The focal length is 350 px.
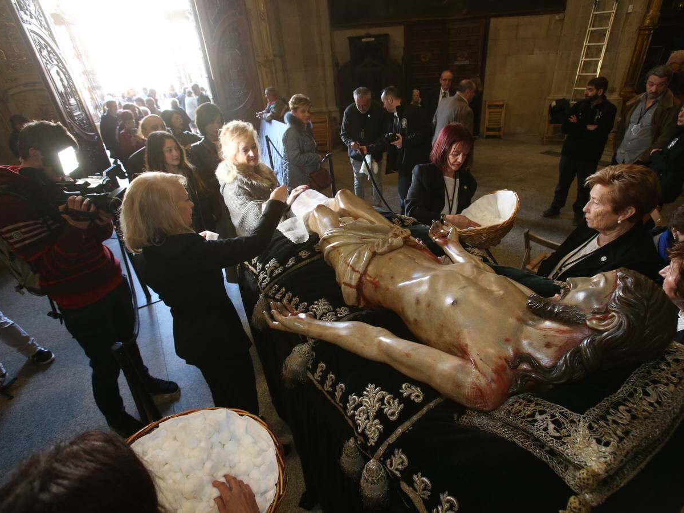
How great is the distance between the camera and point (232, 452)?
45.4 inches

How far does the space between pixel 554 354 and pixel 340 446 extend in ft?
2.86

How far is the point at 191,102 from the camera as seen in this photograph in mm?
9793

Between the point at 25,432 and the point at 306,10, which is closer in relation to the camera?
the point at 25,432

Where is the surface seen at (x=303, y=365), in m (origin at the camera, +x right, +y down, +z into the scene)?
(-0.17, 0.48, 1.54)

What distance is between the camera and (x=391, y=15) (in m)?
8.49

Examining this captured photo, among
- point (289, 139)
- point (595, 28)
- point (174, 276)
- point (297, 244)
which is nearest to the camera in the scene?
point (174, 276)

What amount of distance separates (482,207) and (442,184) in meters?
0.35

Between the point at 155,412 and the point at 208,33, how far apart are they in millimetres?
4620

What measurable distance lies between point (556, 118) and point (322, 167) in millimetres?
3173

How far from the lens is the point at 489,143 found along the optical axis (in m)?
8.62

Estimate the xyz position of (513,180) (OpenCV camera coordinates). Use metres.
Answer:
(3.06, -1.36, 6.11)

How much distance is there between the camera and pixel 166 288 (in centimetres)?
154

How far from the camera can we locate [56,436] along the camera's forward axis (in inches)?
93.8

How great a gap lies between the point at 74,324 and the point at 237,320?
0.96 m

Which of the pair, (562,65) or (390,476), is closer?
(390,476)

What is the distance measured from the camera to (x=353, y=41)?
8.70 m

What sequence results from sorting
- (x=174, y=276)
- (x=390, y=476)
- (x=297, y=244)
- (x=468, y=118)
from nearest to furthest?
(x=390, y=476) → (x=174, y=276) → (x=297, y=244) → (x=468, y=118)

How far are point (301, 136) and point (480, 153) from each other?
544 centimetres

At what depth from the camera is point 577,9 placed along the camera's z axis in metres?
7.41

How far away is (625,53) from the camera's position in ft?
22.2

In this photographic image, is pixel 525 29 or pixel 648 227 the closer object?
pixel 648 227

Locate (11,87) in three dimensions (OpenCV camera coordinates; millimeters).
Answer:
(-4832, -2476, 5271)
